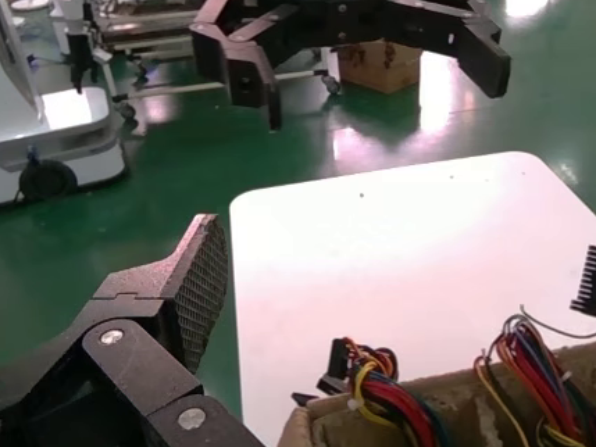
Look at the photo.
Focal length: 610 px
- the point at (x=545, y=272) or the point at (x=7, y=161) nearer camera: The point at (x=545, y=272)
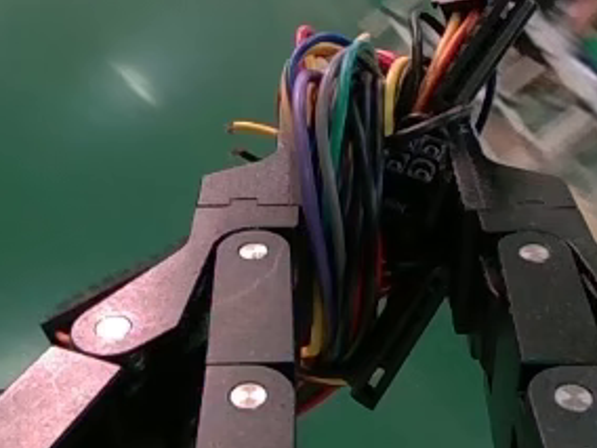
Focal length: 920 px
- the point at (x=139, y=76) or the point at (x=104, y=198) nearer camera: The point at (x=104, y=198)
